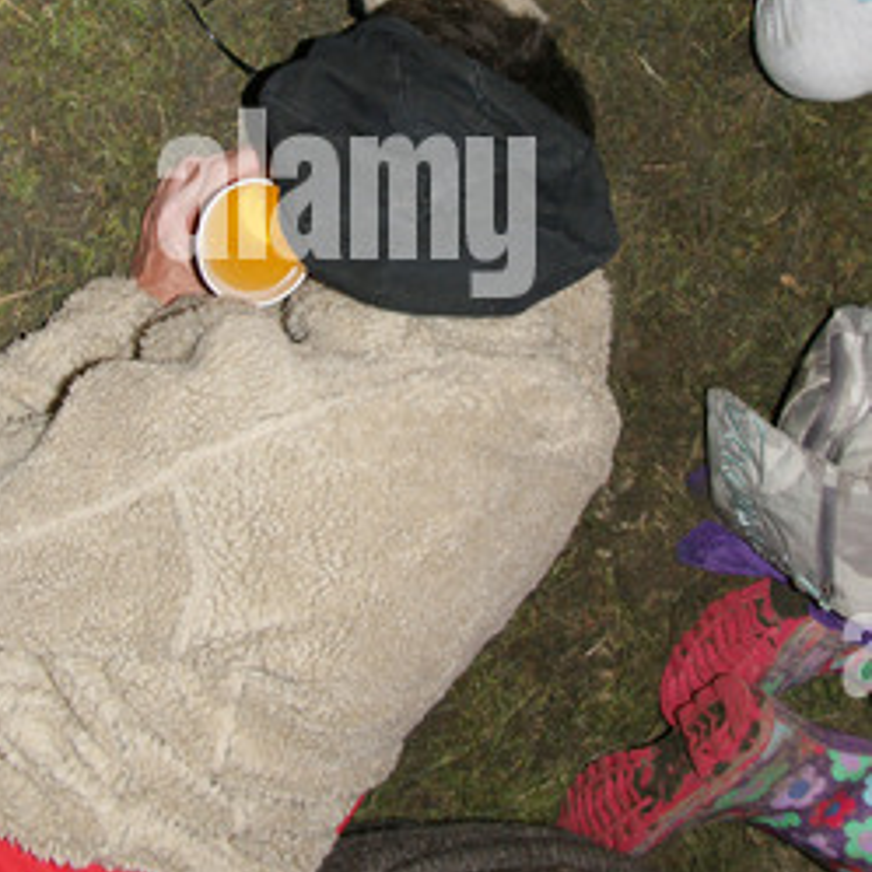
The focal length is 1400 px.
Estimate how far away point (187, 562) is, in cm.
76.5
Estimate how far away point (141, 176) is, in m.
1.141
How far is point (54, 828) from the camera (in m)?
0.796
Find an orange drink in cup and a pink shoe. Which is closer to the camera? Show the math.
Orange drink in cup: pixel (246, 243), depth ≈ 99.8 cm
Pink shoe: pixel (674, 772), depth ≈ 122.2 cm
Compare the depths: 99.8 < 122.2
Closer to the camera: orange drink in cup
